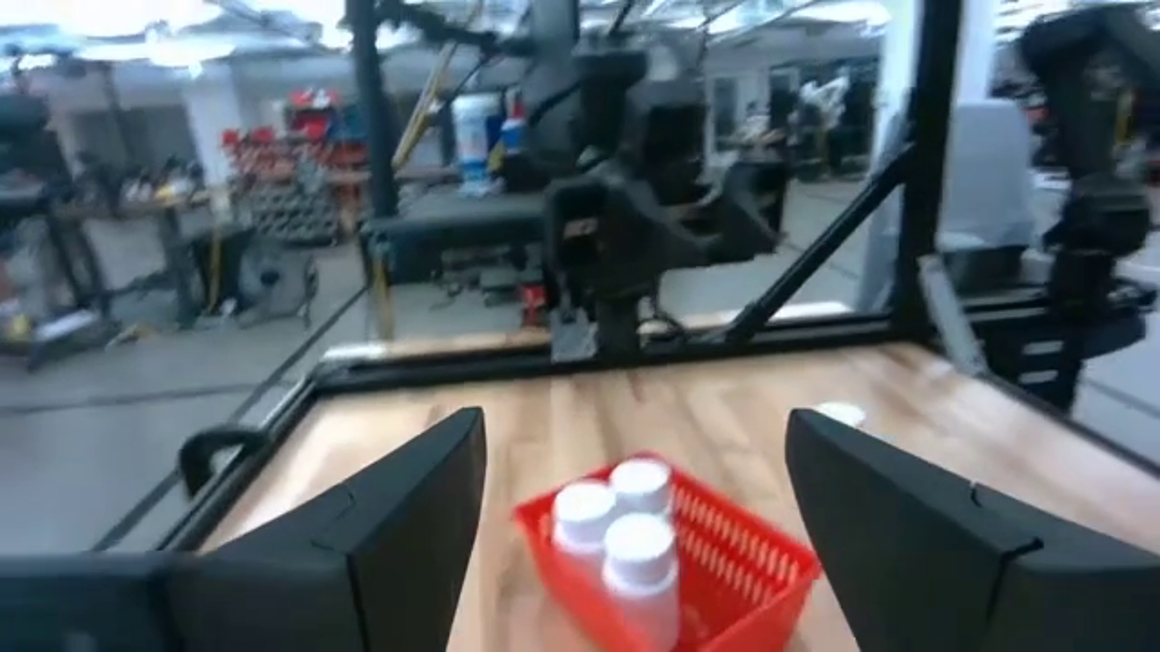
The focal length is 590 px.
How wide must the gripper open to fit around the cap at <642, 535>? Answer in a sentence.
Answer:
For the cap at <642, 535>, the width is 3.5 centimeters.
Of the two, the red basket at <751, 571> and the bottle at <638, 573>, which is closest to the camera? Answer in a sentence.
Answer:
Weighing the red basket at <751, 571> against the bottle at <638, 573> for camera distance, the nearer is the bottle.
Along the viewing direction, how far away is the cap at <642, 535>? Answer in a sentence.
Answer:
The distance from the camera to the cap at <642, 535> is 31.0 centimeters.
